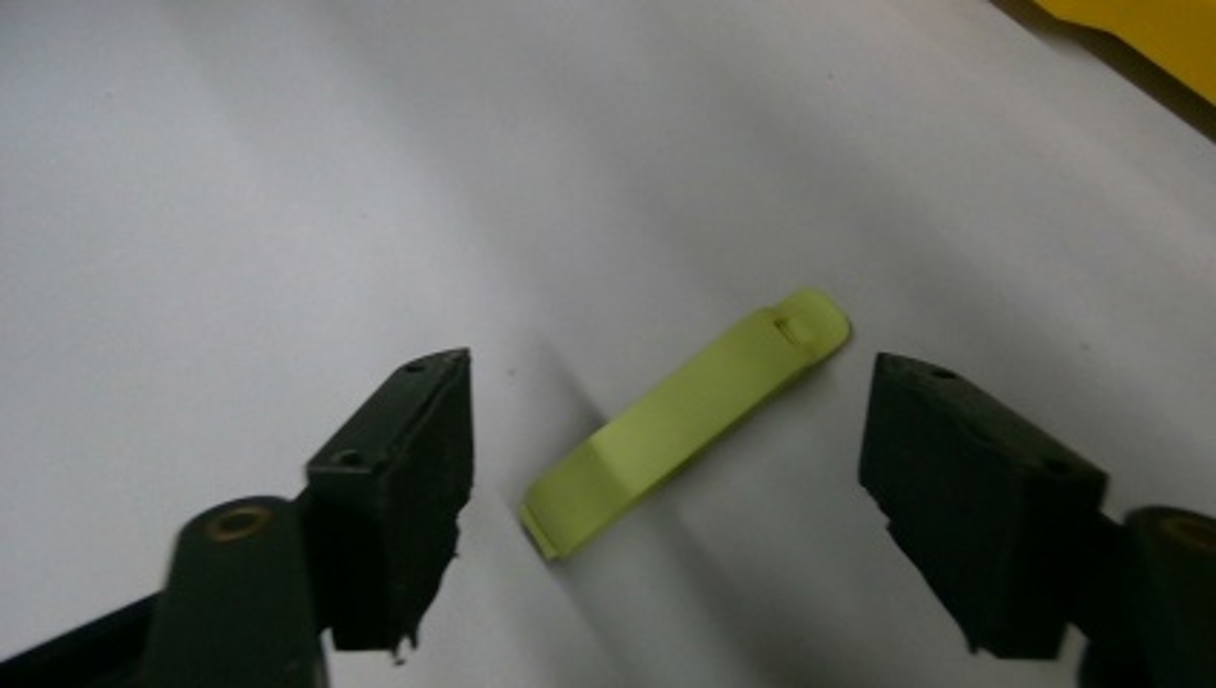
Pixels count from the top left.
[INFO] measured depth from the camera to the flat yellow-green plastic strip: 0.11 metres
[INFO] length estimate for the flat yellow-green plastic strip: 0.07 metres
